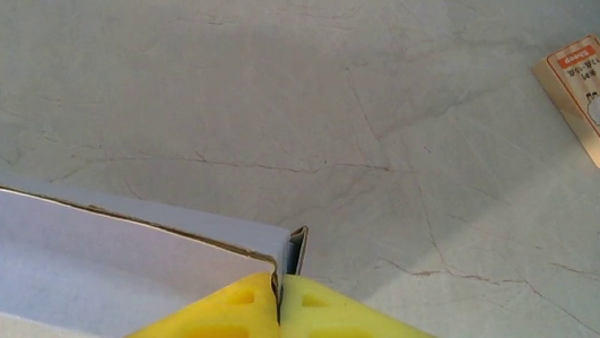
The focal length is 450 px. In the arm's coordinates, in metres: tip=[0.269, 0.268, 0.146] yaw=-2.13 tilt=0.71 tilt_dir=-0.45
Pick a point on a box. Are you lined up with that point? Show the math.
Box: at (581, 76)
Where the gripper would land if lowered vertically: (301, 268)
Gap right in the picture: about 0.139 m
Gap up in the picture: about 0.089 m
Picture right, in the arm's axes = (cos(yaw), sin(yaw)) = (cos(-2.13), sin(-2.13)) = (-0.531, -0.848)
Picture up, in the arm's axes = (-sin(yaw), cos(yaw)) = (0.848, -0.531)
Move = gap right * picture right + gap up * picture up = 0.139 * (-0.531, -0.848) + 0.089 * (0.848, -0.531) = (0.002, -0.165) m
Goal = tip + move = (0.269, 0.268) + (0.002, -0.165) = (0.271, 0.103) m
Length of the move = sqrt(0.002^2 + (-0.165)^2) = 0.165 m
Lined up (within 0.02 m)? 0.165 >= 0.02, so no
